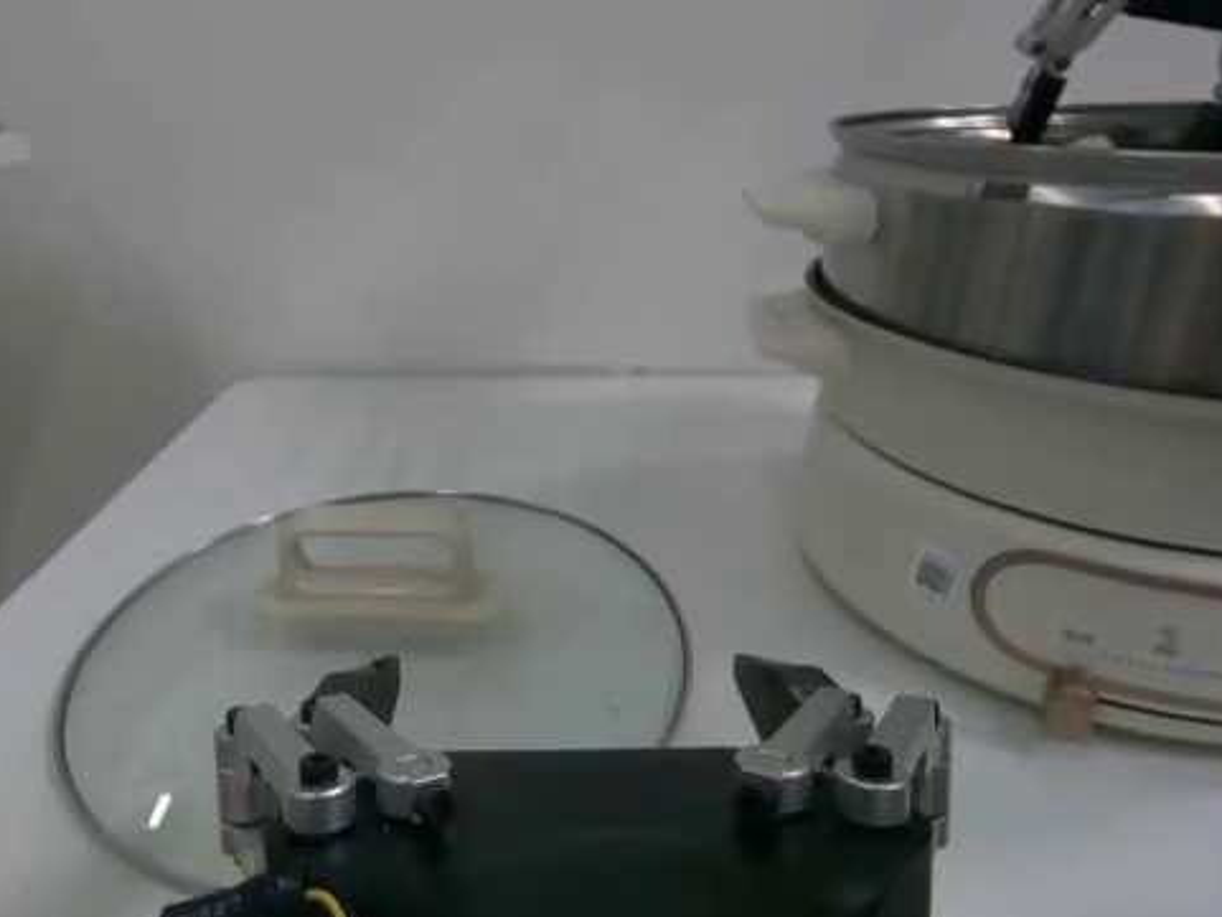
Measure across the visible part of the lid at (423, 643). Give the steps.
Physical size ≈ 28.7 cm
Edges: (58, 763), (652, 569)
Apparent size = √((652 - 58)² + (763 - 569)²) = 625 px
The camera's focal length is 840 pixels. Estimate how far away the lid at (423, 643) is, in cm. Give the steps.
Distance = focal length × physical size / apparent size = 840 × 28.7 / 625 = 38.6 cm
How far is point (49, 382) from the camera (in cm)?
76.0
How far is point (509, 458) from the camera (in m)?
0.58
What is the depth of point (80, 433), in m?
0.78
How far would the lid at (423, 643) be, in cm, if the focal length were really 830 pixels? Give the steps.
Distance = focal length × physical size / apparent size = 830 × 28.7 / 625 = 38.1 cm
